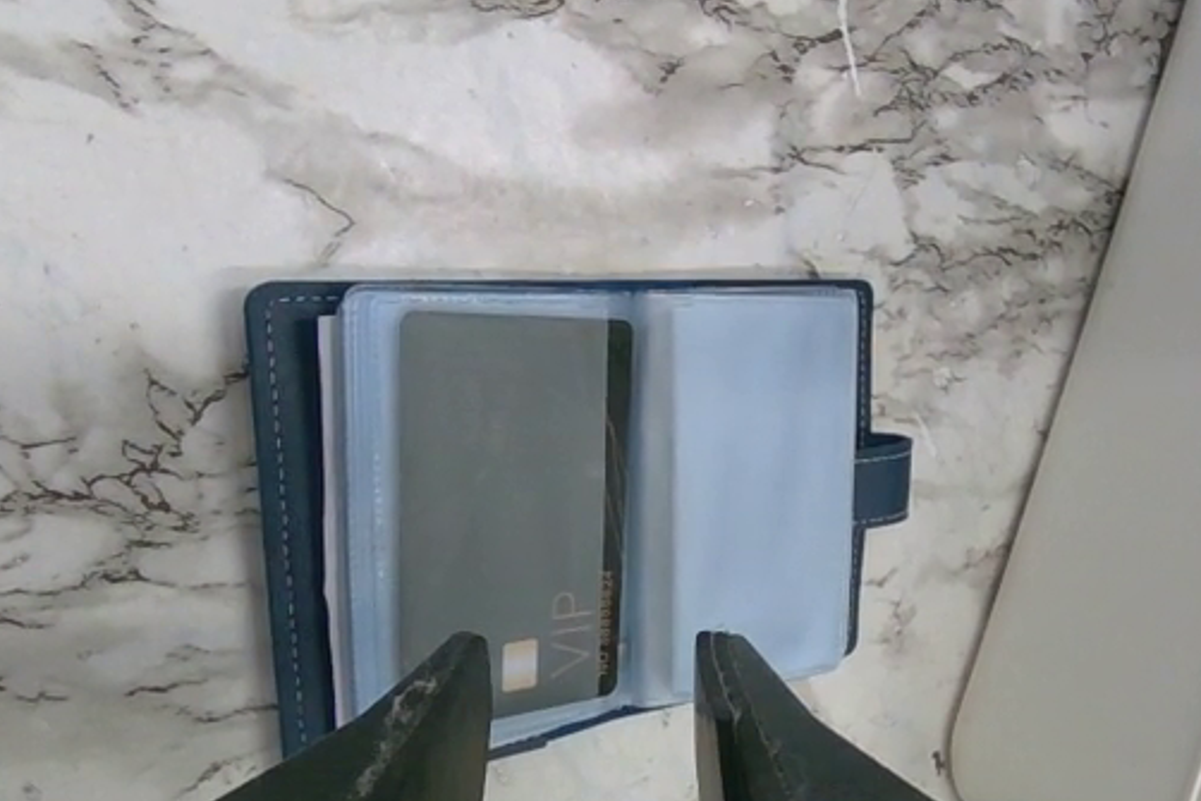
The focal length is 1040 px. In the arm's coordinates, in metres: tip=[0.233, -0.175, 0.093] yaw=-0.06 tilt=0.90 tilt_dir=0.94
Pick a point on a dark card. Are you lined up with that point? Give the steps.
Dark card: at (515, 381)
Spot straight below the gripper: (414, 575)
Offset right in the picture ≈ 0.023 m
Offset up in the picture ≈ 0.038 m
Picture right, in the arm's axes = (cos(yaw), sin(yaw)) = (cos(-0.06), sin(-0.06)) = (0.998, -0.060)
Picture up, in the arm's axes = (-sin(yaw), cos(yaw)) = (0.060, 0.998)
Move = offset right · picture right + offset up · picture up = 0.023 · (0.998, -0.060) + 0.038 · (0.060, 0.998) = (0.025, 0.037) m
Target = tip + move = (0.233, -0.175) + (0.025, 0.037) = (0.258, -0.138) m
Distance to move = √(0.025² + 0.037²) = 0.045 m
Lined up (within 0.02 m)? 0.045 ≥ 0.02, so no
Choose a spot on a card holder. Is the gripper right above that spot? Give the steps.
Card holder: at (761, 469)
Spot straight below the gripper: (414, 575)
Offset right in the picture ≈ 0.086 m
Offset up in the picture ≈ 0.016 m
Picture right, in the arm's axes = (cos(yaw), sin(yaw)) = (cos(-0.06), sin(-0.06)) = (0.998, -0.060)
Picture up, in the arm's axes = (-sin(yaw), cos(yaw)) = (0.060, 0.998)
Move = offset right · picture right + offset up · picture up = 0.086 · (0.998, -0.060) + 0.016 · (0.060, 0.998) = (0.087, 0.011) m
Target = tip + move = (0.233, -0.175) + (0.087, 0.011) = (0.320, -0.164) m
Distance to move = √(0.087² + 0.011²) = 0.088 m
Lined up (within 0.02 m)? 0.088 ≥ 0.02, so no
